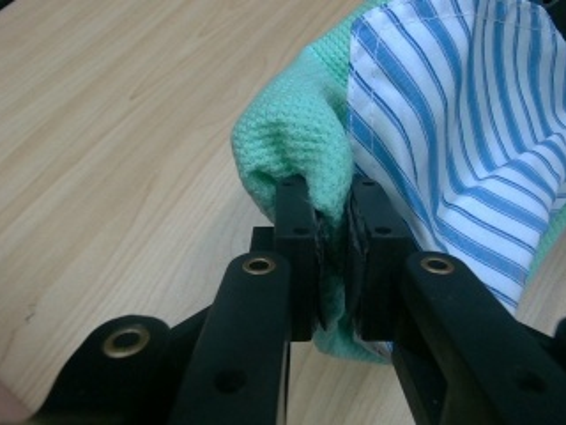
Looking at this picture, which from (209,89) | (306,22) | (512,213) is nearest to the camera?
(512,213)

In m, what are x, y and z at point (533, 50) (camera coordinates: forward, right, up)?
(0.125, 0.084, 0.055)

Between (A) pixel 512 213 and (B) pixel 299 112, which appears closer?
(B) pixel 299 112

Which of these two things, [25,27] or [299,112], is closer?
[299,112]

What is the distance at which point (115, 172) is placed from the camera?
254 mm

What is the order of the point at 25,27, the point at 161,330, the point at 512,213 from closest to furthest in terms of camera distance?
the point at 161,330 < the point at 512,213 < the point at 25,27

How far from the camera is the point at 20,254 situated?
0.234m

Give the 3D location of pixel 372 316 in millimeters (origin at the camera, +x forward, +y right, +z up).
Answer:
(82, 19, -22)

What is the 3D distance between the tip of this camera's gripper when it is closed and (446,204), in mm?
40

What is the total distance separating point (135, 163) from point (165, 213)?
0.151 feet

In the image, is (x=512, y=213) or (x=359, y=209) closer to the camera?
(x=359, y=209)

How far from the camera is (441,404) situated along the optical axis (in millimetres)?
64

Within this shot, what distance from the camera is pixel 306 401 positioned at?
0.587 feet

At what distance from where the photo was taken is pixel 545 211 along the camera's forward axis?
0.118 meters

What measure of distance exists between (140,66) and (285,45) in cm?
11.3

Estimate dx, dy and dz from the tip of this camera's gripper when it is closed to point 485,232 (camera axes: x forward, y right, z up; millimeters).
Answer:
(6, 49, -4)

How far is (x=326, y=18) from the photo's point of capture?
30.2 centimetres

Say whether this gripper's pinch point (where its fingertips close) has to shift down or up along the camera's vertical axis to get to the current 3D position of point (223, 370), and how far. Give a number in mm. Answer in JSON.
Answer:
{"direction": "down", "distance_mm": 19}

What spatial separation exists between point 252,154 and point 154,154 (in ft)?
0.573

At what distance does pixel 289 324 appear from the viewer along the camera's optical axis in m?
0.067

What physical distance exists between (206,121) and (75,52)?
0.142 meters

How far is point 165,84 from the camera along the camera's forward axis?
0.942ft

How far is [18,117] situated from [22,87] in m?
0.031

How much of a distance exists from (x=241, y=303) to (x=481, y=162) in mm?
104

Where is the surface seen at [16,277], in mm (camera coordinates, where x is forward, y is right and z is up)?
(227, -154, -37)

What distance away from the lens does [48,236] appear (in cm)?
23.7

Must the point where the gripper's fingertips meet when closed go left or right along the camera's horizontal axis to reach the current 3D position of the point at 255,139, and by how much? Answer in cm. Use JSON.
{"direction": "left", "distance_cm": 2.1}
